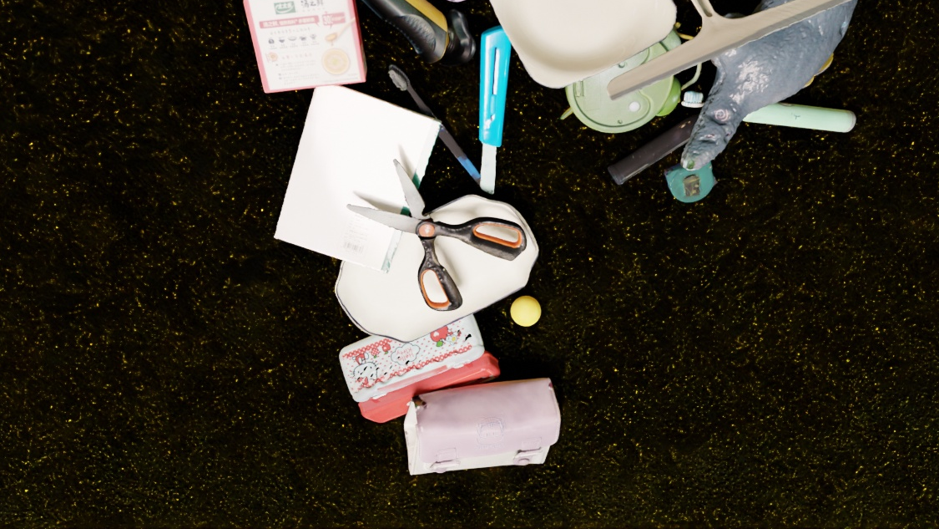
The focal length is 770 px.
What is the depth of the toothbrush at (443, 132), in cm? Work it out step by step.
Edge pixels: (389, 65), (478, 183)
Real span across the view ≈ 17.4 cm
Span in pixels = √((478 - 389)² + (183 - 65)²) = 148 px
Depth = focal length · real span / span in pixels = 770 · 17.4 / 148 = 90.5 cm
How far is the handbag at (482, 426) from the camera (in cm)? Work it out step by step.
Edge pixels: (404, 433), (560, 419)
Real span across the view ≈ 21.8 cm
Span in pixels = √((560 - 404)² + (433 - 419)²) = 157 px
Depth = focal length · real span / span in pixels = 770 · 21.8 / 157 = 106.9 cm
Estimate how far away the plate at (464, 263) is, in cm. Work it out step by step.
Edge pixels: (347, 315), (529, 224)
Real span across the view ≈ 26.3 cm
Span in pixels = √((529 - 347)² + (315 - 224)²) = 203 px
Depth = focal length · real span / span in pixels = 770 · 26.3 / 203 = 99.8 cm
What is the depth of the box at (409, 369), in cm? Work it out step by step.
Edge pixels: (348, 391), (481, 336)
Real span across the view ≈ 20.1 cm
Span in pixels = √((481 - 348)² + (391 - 336)²) = 144 px
Depth = focal length · real span / span in pixels = 770 · 20.1 / 144 = 107.5 cm
